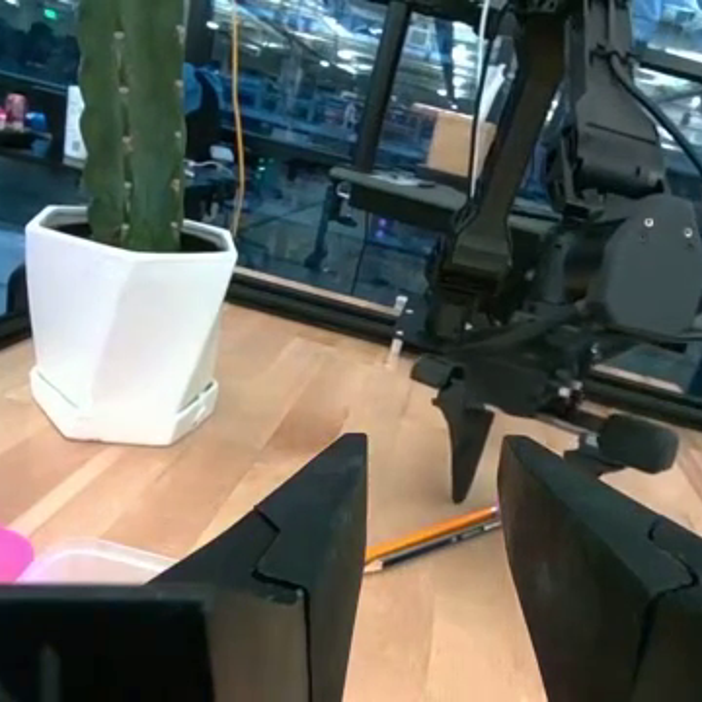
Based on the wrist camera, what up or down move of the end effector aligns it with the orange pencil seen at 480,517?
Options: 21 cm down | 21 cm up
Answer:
21 cm down
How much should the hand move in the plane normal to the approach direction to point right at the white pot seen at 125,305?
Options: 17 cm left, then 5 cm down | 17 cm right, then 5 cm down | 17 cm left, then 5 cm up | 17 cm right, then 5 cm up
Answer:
17 cm left, then 5 cm down
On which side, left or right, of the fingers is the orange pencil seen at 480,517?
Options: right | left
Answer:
right
